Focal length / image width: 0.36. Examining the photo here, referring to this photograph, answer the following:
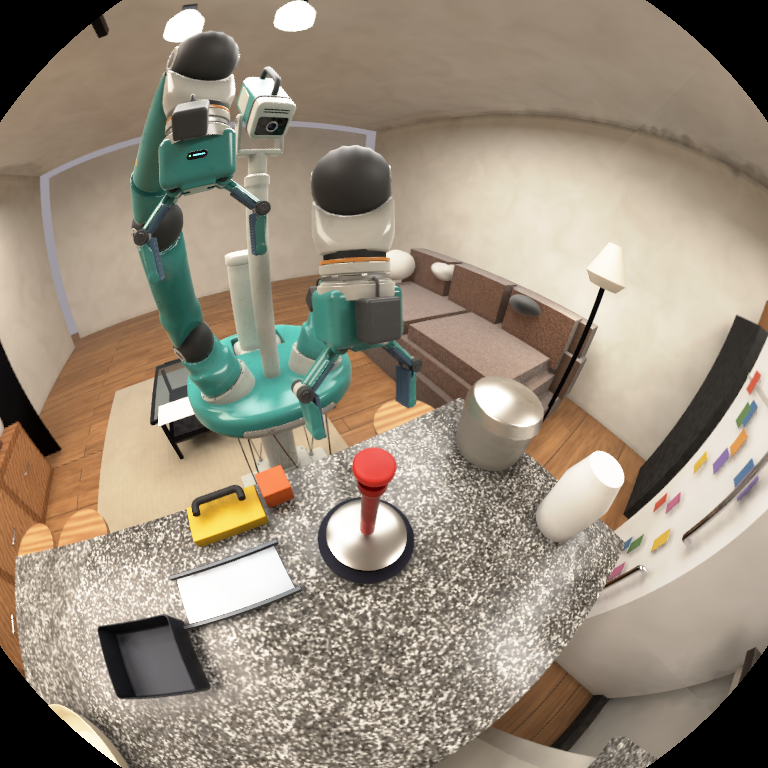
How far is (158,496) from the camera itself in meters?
1.233

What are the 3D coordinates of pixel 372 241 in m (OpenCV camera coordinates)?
(-0.009, -0.114, 0.204)

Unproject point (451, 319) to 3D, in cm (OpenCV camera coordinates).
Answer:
(59.2, -56.6, 236.6)

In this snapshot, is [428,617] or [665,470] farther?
[665,470]

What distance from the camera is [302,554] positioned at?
0.433m

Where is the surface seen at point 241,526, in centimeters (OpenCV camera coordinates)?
(-26.7, 26.7, 43.2)

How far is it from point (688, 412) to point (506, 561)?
2209mm

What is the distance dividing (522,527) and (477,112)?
371.1 centimetres

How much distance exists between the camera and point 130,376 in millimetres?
2085

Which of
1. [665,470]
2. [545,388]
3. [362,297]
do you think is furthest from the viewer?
[545,388]

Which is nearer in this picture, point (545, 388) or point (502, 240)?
point (545, 388)

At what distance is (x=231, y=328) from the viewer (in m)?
2.973

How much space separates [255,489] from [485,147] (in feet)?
11.783

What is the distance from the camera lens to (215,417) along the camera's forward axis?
0.628 meters

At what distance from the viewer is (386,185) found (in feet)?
0.623

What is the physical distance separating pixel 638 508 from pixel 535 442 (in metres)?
1.023

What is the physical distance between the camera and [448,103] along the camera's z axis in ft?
6.114

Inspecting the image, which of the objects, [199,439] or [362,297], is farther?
[199,439]

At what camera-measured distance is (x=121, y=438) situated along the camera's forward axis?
148.0 cm

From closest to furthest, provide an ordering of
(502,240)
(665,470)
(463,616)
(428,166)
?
(463,616) < (665,470) < (502,240) < (428,166)

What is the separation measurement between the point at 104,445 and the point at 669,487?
3.584 m

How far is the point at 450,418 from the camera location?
2.510ft

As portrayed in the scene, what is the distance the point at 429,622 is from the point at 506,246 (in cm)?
314.7
